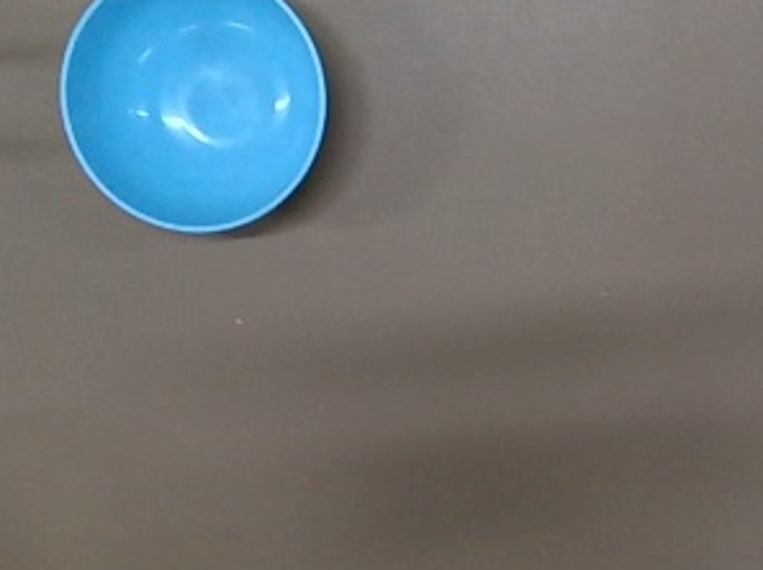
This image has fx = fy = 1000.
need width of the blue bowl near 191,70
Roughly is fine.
I'd say 13 cm.

